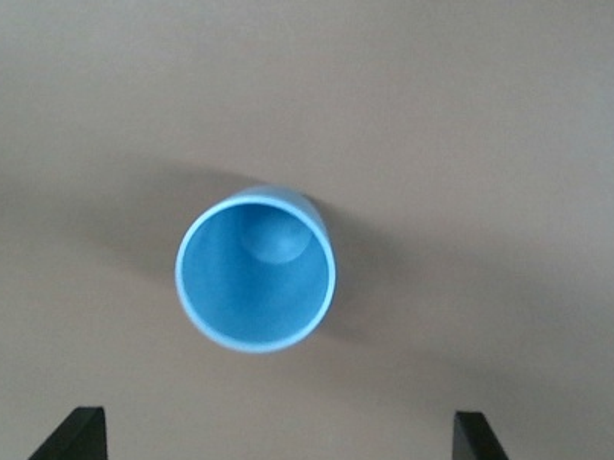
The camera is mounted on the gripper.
<question>Is the cup at pixel (258, 268) less than 50 cm from the gripper's fingertips?</question>
<answer>yes</answer>
